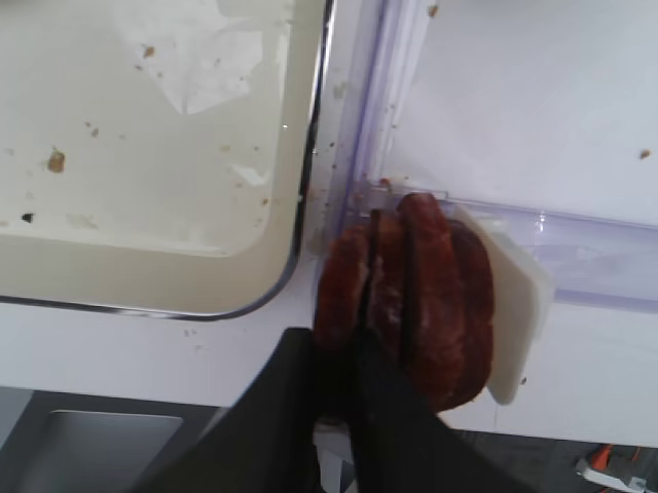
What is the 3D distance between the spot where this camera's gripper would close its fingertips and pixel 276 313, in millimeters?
76

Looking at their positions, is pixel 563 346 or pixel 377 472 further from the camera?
pixel 563 346

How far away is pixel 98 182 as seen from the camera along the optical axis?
0.17 metres

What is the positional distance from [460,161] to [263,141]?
0.07 meters

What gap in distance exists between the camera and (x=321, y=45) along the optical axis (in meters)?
0.15

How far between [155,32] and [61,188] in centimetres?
6.1

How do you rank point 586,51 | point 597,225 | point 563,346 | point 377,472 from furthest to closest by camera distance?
point 563,346
point 597,225
point 586,51
point 377,472

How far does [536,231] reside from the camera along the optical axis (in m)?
0.18

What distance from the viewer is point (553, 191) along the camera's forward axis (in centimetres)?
17.6

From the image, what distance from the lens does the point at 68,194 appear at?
16.6 cm

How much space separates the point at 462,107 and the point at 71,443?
41.5cm

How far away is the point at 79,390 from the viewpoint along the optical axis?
0.668 ft

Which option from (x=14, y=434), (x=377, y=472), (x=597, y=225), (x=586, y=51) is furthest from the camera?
(x=14, y=434)

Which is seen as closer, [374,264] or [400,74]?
[374,264]

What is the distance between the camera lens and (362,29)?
0.497 ft

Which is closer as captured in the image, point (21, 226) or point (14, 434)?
point (21, 226)

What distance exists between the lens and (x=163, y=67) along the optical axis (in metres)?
0.15

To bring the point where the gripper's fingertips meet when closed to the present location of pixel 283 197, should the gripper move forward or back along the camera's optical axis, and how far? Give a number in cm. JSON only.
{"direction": "forward", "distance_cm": 5.1}

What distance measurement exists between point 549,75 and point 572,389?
0.13 m

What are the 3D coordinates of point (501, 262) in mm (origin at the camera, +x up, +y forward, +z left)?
(-8, 134, -45)

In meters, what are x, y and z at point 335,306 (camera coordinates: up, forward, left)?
(-0.017, 0.111, -0.001)

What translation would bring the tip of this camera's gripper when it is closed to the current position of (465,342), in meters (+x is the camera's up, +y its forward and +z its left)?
(0.006, 0.001, -0.032)

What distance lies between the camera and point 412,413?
3.22 inches

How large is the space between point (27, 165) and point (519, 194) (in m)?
0.16

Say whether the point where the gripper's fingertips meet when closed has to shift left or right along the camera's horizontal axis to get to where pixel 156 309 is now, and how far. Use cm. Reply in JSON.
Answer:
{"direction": "left", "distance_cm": 5.5}

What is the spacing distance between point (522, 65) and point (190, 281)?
128 mm

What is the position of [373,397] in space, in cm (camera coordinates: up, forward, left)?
(-2.9, 8.6, -0.7)
